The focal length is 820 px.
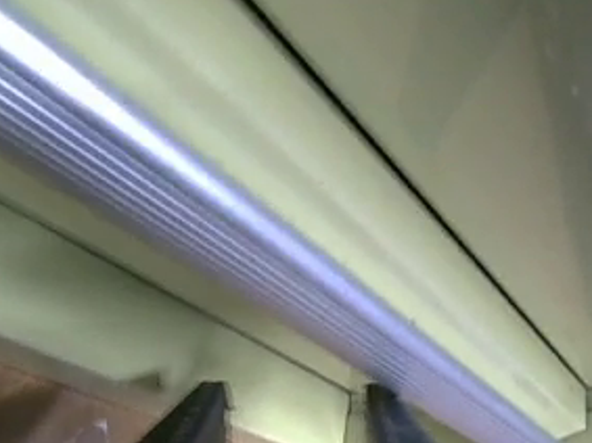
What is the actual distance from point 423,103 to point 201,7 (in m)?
0.029

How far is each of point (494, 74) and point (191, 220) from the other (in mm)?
37

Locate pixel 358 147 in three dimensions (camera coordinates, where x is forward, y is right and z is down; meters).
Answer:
(0.106, 0.008, -0.009)

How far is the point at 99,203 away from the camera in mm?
84

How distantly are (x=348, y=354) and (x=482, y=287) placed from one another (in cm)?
2.8

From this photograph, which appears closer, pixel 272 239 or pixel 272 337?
pixel 272 239

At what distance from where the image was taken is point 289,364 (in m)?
0.189

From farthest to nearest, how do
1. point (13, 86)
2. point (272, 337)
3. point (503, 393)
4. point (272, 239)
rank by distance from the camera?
point (272, 337) → point (503, 393) → point (272, 239) → point (13, 86)

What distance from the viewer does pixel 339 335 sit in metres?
0.115

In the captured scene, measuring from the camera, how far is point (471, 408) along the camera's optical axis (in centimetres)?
14.2

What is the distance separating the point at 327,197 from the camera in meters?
0.101

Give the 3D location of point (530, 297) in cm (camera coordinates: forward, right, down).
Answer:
(13.9, 4.0, 1.3)

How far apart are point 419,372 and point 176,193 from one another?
0.198 ft

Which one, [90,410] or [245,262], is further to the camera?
[90,410]

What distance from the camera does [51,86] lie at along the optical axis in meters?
0.071

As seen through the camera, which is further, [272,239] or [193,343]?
[193,343]

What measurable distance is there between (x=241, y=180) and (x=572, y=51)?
0.037 metres

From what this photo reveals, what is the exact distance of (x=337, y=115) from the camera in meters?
0.103

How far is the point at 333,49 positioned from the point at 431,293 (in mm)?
44

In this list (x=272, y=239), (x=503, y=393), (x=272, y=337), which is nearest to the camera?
(x=272, y=239)

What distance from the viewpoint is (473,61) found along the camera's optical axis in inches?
3.58

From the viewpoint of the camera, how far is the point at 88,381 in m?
0.146

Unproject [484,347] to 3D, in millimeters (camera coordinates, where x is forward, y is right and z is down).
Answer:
(137, 32, 22)
